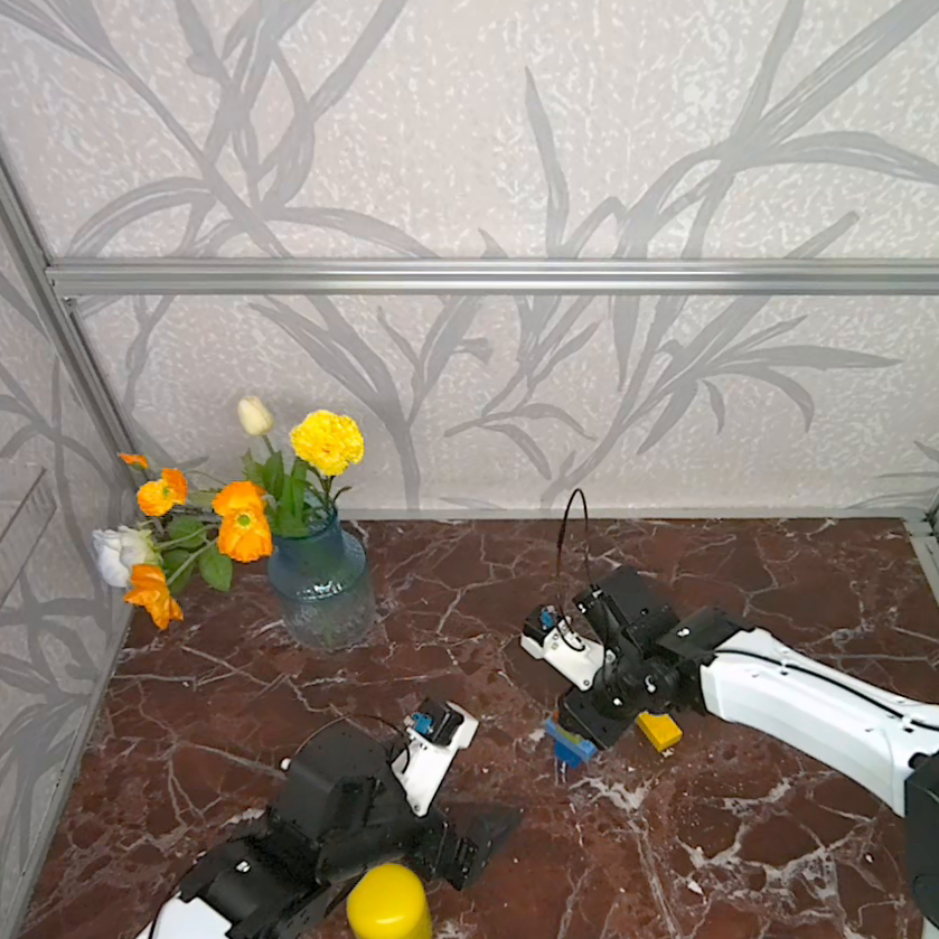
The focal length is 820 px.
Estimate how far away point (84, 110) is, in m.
0.84
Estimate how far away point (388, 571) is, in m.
1.17
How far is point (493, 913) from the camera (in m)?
0.86
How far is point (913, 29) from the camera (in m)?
0.80
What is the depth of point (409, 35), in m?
0.80
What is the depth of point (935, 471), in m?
1.22
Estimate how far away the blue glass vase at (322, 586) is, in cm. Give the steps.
Edges: (277, 599), (367, 574)
True size ≈ 11.1 cm
Size in pixels = √((367 − 277)² + (599 − 574)²) = 93 px
Distance from the camera = focal length × true size ÷ size in pixels = 820 × 11.1 ÷ 93 = 97.9 cm
